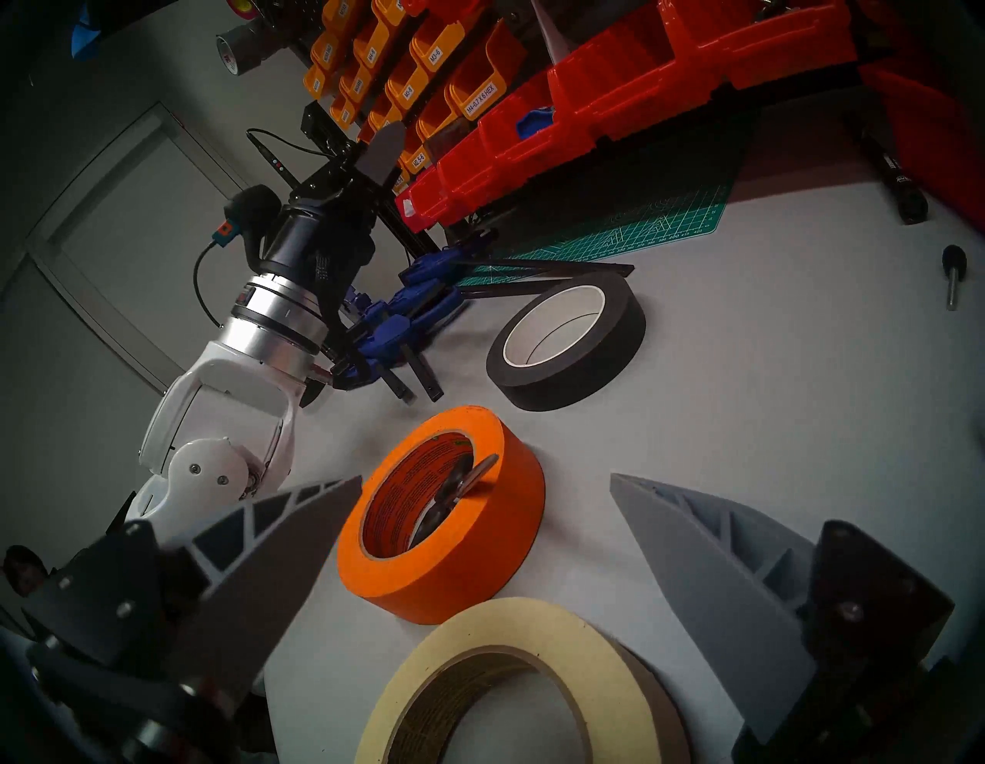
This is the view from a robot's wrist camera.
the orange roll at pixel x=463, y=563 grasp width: 3.9 inches
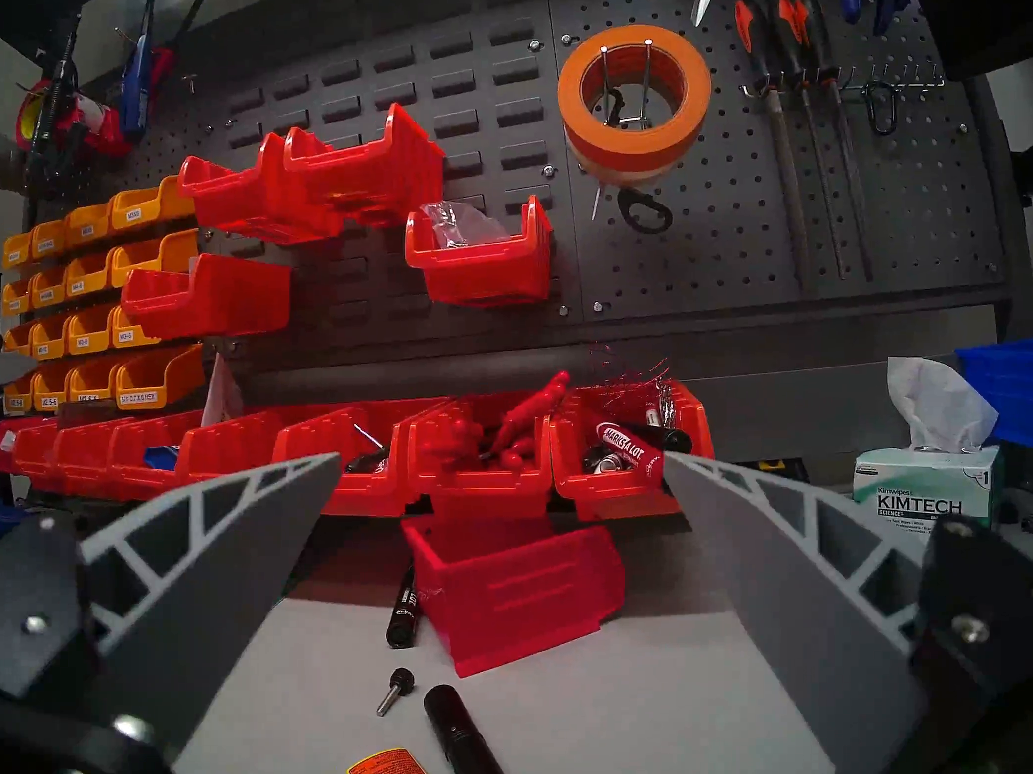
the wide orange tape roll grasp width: 4.5 inches
